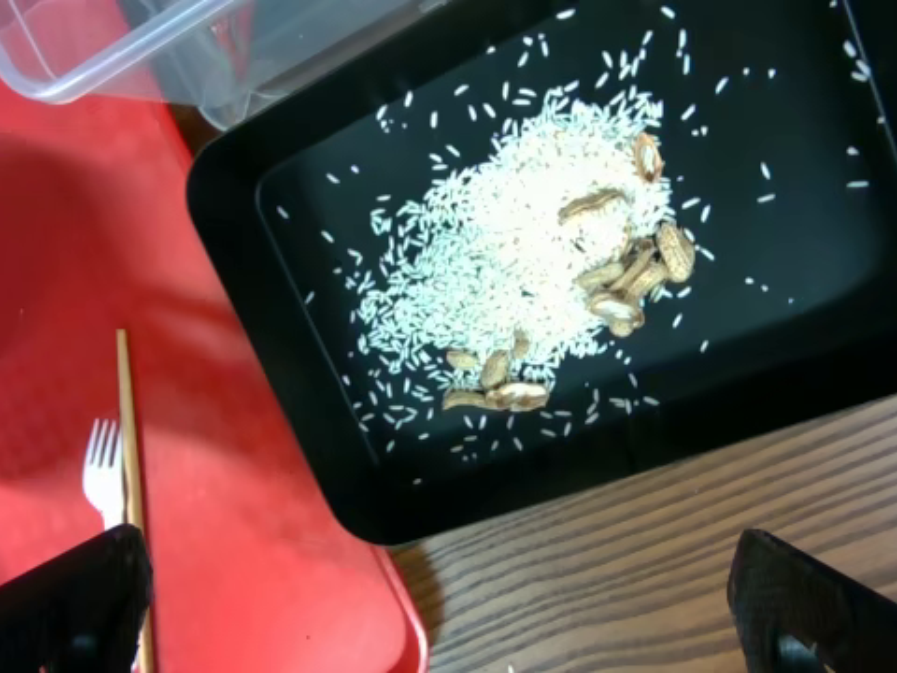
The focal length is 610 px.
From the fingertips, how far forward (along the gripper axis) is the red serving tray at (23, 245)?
23.6 cm
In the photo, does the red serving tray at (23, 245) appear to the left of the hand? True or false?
true
